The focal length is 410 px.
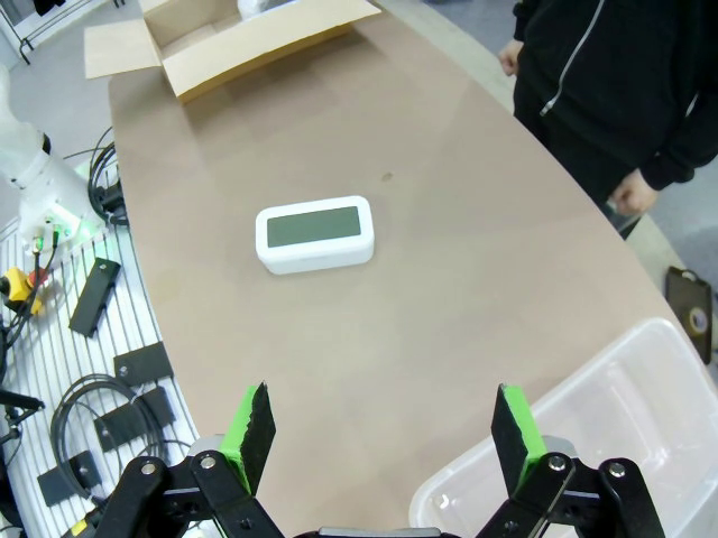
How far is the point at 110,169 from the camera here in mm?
706

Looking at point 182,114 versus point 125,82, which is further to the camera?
point 125,82

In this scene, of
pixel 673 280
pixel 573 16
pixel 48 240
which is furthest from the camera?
pixel 673 280

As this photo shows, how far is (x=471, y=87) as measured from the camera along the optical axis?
52.9cm

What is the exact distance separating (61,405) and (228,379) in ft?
1.192

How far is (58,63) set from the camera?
208.9cm

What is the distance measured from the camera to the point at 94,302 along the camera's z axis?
1.962 ft

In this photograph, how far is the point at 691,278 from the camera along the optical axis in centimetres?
104.1

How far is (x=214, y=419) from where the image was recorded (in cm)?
39.3

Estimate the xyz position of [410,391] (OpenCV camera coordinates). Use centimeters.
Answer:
(5.8, 10.5, 38.0)

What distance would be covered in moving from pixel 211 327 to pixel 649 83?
626 millimetres

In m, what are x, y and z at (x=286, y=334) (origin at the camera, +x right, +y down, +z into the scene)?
(-0.065, 0.055, 0.420)

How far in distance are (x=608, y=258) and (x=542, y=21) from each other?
362 millimetres

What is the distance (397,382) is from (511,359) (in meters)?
0.115

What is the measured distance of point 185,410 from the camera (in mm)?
524

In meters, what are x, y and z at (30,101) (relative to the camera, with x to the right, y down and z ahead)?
(-2.133, -1.212, 1.936)

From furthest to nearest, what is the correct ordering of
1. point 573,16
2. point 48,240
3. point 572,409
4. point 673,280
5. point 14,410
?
point 673,280 > point 48,240 > point 14,410 > point 573,16 > point 572,409

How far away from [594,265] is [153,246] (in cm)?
53.8

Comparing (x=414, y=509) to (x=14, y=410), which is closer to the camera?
(x=414, y=509)

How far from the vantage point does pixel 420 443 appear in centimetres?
35.9

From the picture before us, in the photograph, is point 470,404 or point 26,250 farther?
point 26,250

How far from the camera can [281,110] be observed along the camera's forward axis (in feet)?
1.822

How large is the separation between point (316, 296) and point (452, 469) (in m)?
0.222
